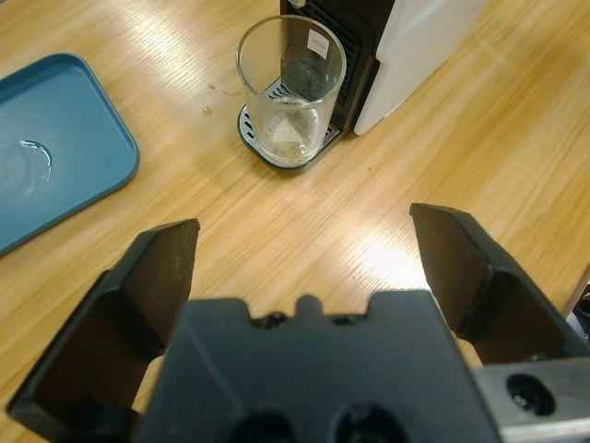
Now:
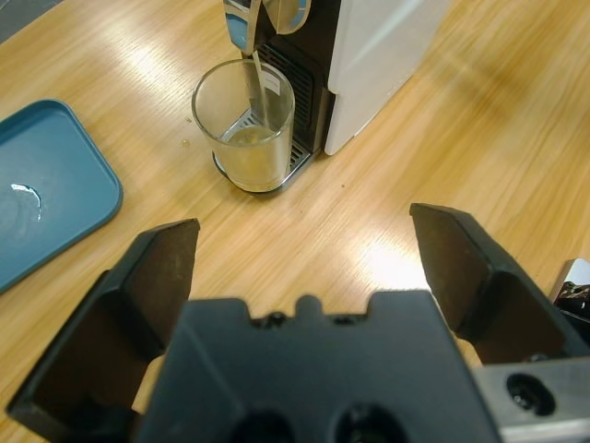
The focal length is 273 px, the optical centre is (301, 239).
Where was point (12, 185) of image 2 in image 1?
[21, 142]
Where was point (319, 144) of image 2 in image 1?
[350, 121]
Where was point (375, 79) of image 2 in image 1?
[419, 55]
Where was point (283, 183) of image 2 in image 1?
[309, 160]
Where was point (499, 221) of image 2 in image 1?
[526, 217]
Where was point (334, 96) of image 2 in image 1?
[378, 66]
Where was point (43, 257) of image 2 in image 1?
[52, 218]
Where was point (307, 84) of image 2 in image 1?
[352, 50]
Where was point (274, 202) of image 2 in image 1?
[297, 180]
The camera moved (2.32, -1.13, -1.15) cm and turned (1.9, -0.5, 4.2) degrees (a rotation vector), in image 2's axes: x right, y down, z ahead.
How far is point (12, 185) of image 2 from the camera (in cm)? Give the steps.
In image 1: (21, 142)
Lens distortion: too large to triangulate
Depth by eye ≈ 27.5 cm
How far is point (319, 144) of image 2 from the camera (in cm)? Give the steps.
In image 1: (350, 121)
Lens distortion: small
Without the rotation = (350, 121) rotated by (-1.9, 0.5, -4.2) degrees = (343, 128)
Shift in x = 343 - 319 = 24 px
Pixels from centre = 343 - 301 = 42 px
Depth = (focal length * move right - pixels from centre * move ahead) / shift = (273 * 2.32 - 42 * (-1.15)) / 24 = (633.36 - (-48.3)) / 24 = 681.66 / 24 = 28.4 cm
